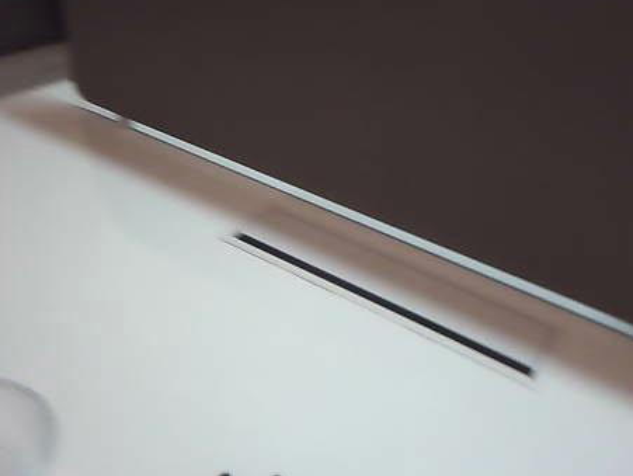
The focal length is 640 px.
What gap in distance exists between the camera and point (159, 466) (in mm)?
495

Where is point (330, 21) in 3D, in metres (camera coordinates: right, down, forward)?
(0.016, -0.243, 0.725)

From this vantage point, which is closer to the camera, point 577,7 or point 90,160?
point 577,7

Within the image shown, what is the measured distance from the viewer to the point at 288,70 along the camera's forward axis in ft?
2.57

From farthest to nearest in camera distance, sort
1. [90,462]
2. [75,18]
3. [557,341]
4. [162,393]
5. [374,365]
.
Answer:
[75,18] → [557,341] → [374,365] → [162,393] → [90,462]

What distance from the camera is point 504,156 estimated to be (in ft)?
2.26

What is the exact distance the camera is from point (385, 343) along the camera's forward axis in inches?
25.56

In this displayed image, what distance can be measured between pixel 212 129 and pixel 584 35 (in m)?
0.50

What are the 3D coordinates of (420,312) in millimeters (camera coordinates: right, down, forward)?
(114, 82, 699)

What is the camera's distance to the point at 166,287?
68.2 centimetres

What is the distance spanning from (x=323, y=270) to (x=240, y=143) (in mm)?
247

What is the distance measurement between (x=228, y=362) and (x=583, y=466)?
0.33m

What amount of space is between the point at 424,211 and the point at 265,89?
253 mm

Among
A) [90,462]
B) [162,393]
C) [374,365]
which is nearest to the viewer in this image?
[90,462]

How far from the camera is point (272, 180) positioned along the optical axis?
91.6 cm

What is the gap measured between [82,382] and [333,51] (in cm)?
44.7

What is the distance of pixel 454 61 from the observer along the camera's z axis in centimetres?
67.1

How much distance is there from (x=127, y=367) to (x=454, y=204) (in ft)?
1.33

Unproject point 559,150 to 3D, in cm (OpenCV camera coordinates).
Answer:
(24.7, -8.8, 65.6)

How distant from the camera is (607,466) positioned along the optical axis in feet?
1.81

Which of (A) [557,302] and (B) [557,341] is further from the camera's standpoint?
(A) [557,302]

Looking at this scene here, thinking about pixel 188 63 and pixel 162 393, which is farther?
pixel 188 63

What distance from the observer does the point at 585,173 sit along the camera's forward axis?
651 millimetres
